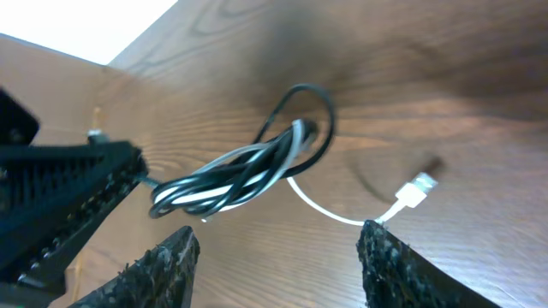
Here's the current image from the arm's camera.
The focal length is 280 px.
### Give the depth of the point at <456, 118> relative to the camera.
20.9 centimetres

### Depth reading at the point at <426, 235>?
21.3 centimetres

### Guess how far the point at <163, 132> is from the lens.
53.2 centimetres

### What's the range from the camera to the point at <351, 197>?
25.9 centimetres

### If you measured from the camera, would the point at <312, 43> or the point at <242, 35> be closer?
The point at <312, 43>

### I'd like the distance from the camera to the point at <423, 136>.
22.3 centimetres

